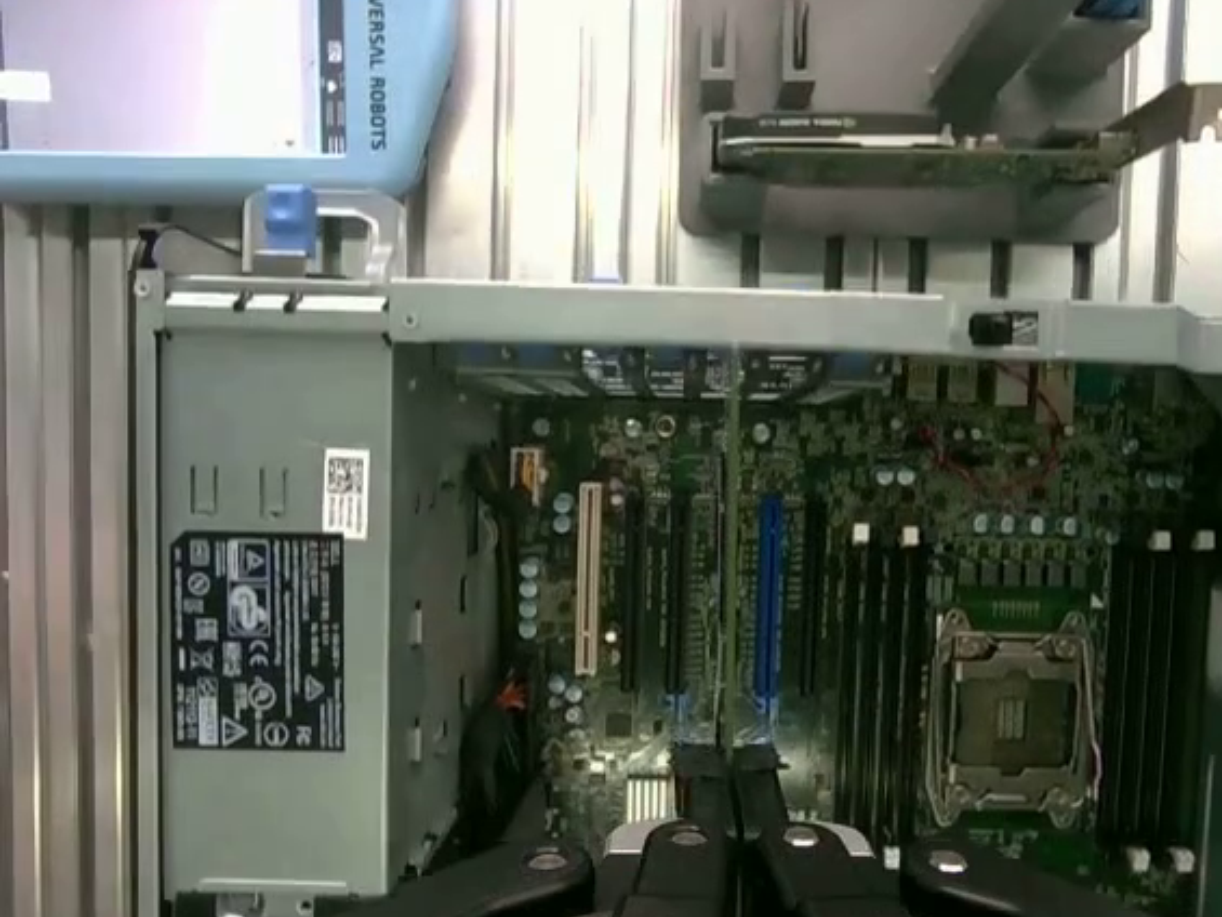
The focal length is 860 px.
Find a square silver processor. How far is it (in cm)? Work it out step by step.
Location: (1011, 712)
Edges: (1012, 634), (1012, 809)
Size in the image = 809 − 634 = 175 px
Real size ≈ 8.3 cm
Distance from the camera = focal length × real size / size in the image = 860 × 8.3 / 175 = 40.8 cm
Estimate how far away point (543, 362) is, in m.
0.277
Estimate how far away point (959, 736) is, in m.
0.395
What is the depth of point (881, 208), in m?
0.395
